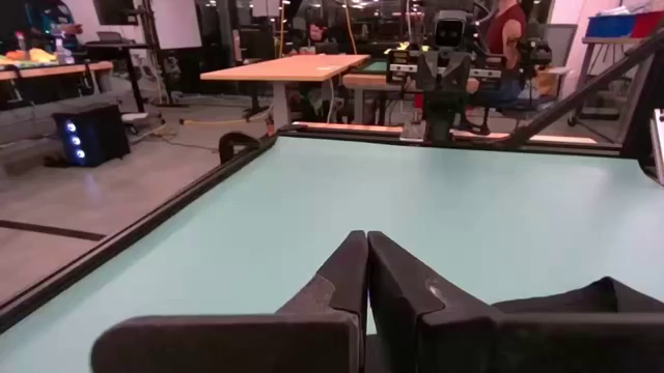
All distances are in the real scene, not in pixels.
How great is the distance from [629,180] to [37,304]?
2.810 ft

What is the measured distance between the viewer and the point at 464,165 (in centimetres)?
66.1

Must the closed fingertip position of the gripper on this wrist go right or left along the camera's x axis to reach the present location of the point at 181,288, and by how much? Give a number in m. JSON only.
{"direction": "left", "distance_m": 0.168}

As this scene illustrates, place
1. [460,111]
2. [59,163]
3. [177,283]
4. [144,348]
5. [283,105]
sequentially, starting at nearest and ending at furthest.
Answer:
[144,348] < [177,283] < [460,111] < [283,105] < [59,163]

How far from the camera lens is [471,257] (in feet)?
1.275

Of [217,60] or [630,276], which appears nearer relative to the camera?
[630,276]

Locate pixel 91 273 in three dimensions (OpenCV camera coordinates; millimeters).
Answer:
(-266, 91, 363)

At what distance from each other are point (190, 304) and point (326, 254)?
152 mm

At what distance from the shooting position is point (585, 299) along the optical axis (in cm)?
31.5

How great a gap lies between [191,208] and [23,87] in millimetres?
3078

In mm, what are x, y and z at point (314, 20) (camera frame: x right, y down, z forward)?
(-185, -1581, 3101)

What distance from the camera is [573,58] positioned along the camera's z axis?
3.276 meters

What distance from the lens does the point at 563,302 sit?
314mm

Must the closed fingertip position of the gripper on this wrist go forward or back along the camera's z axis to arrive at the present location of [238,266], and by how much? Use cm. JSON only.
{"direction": "forward", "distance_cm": 26.6}

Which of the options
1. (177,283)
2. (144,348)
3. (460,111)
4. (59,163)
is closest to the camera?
(144,348)

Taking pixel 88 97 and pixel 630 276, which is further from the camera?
pixel 88 97

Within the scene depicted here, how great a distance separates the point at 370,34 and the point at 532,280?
3.323 meters

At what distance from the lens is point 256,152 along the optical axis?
694mm

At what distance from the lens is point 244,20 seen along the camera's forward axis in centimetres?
351.8

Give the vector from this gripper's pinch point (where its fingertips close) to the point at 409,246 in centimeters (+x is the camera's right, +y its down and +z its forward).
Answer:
(8.0, 4.9, 29.8)

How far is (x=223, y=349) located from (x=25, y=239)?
228.3 cm

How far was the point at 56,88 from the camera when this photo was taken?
2.716m

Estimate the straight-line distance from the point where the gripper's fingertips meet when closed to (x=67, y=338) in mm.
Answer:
315

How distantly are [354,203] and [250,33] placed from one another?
3206 millimetres

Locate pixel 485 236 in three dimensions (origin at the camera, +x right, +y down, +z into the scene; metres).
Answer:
(0.192, 0.059, 0.427)

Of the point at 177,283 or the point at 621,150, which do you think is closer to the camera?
the point at 177,283

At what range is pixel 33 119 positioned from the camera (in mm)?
2613
